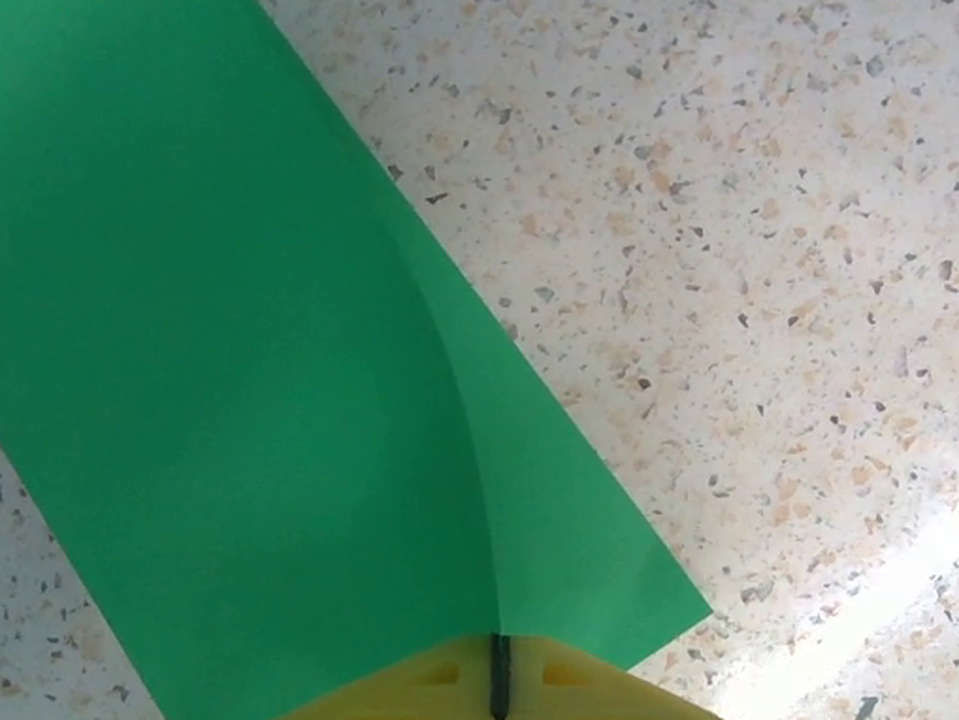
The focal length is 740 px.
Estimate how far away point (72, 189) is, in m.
0.151
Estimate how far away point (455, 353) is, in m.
0.144
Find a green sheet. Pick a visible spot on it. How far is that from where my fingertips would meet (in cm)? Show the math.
Where the fingertips would meet: pixel (501, 677), depth ~ 9.3 cm
Green sheet: pixel (296, 464), depth ~ 14.5 cm
Forward = object depth - fingertip depth = 14.5 - 9.3 = 5.2 cm
Right of the fingertips ~ -4.0 cm
Down from the fingertips ~ -2.3 cm
Straight-line distance = sqrt(forward**2 + right**2 + down**2) = sqrt(5.2**2 + (-4.0)**2 + (-2.3)**2) = 7.0 cm
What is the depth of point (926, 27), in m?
0.136
